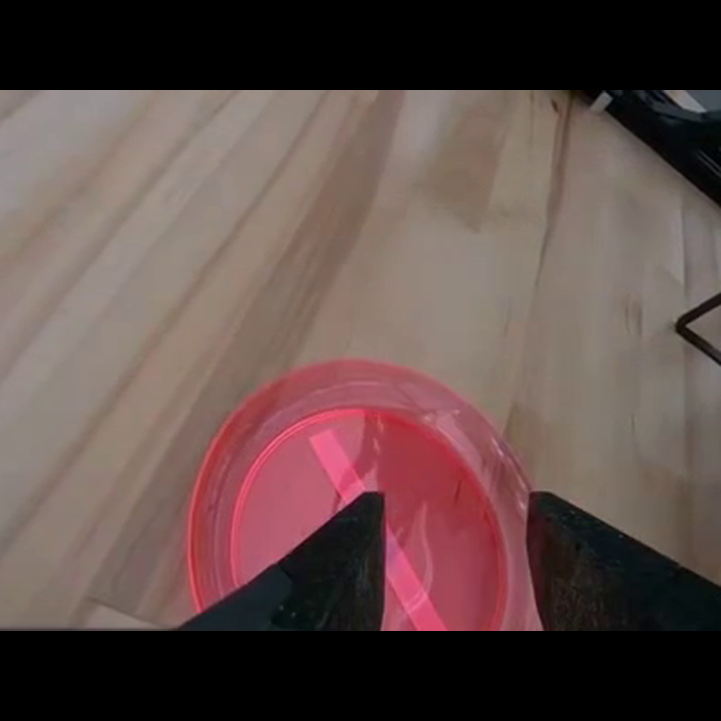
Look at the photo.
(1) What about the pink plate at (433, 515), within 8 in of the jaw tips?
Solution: Yes.
